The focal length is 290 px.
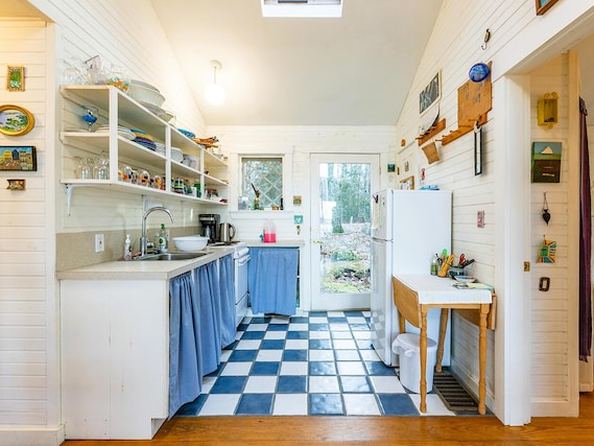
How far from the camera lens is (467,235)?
2125 millimetres

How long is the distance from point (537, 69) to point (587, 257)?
121 centimetres

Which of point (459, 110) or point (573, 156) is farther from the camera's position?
point (459, 110)

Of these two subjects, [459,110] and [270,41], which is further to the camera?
[270,41]

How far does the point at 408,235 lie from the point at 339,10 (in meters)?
2.09

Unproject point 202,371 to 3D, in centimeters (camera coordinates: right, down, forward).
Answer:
(-64, 100, 200)

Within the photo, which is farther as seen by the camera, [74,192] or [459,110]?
[459,110]

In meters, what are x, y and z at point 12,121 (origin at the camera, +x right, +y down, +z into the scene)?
(-1.50, -0.53, 1.61)

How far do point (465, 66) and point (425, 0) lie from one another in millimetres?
822

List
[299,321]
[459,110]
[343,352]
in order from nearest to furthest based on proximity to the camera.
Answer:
1. [459,110]
2. [343,352]
3. [299,321]

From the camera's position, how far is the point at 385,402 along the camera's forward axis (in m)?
1.90

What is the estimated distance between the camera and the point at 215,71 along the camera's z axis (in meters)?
3.15

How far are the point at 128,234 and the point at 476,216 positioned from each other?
2.56m

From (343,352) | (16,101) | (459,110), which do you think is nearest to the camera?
(16,101)

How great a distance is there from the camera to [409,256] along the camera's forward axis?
2.32 metres

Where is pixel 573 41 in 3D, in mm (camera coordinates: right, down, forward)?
(1305, -855, 1312)

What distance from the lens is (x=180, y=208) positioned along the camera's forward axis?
318 centimetres

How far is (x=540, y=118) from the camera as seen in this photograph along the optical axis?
5.54 feet

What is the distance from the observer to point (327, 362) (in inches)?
96.0

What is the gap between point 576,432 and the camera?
62.4 inches

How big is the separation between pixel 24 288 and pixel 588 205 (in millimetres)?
3361

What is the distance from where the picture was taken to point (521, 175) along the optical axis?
1644 millimetres

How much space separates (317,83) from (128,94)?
202cm
